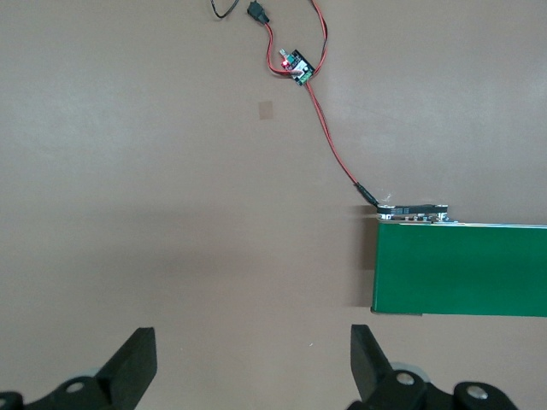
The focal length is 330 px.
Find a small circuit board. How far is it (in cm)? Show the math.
Pixel: (295, 61)
Edge pixels: (282, 49), (308, 79)
Apparent size = √((308 − 282)² + (79 − 49)²) = 40 px
Real size ≈ 6.6 cm
Distance from the camera = focal length × real size ÷ apparent size = 330 × 6.6 ÷ 40 = 54.5 cm
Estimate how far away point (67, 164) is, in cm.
58.8
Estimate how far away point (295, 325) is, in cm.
62.0
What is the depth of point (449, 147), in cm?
56.4
